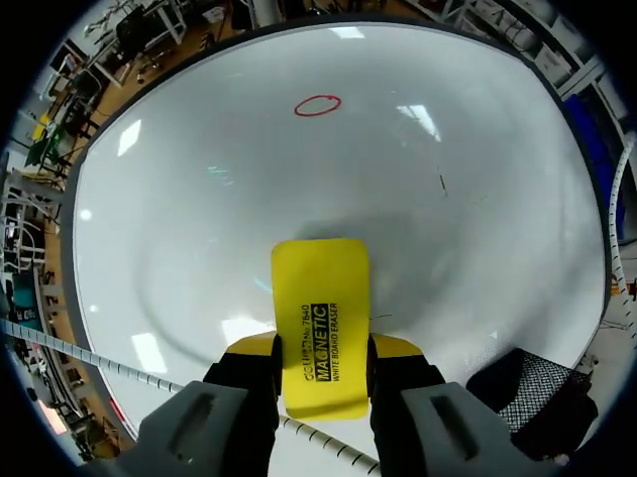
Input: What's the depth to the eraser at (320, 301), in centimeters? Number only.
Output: 9.4
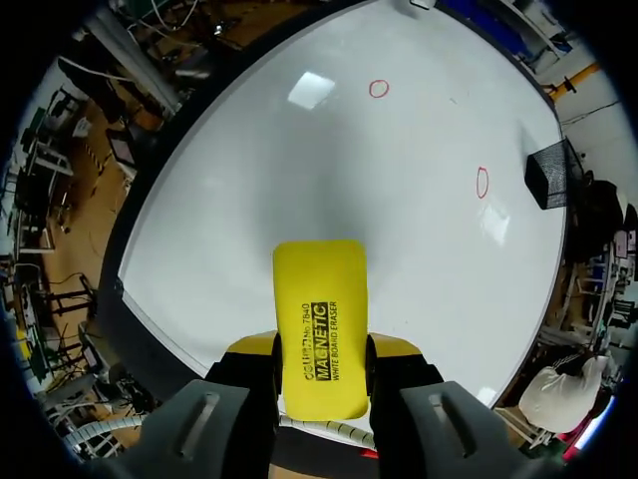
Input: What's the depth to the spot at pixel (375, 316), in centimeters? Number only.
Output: 18.2
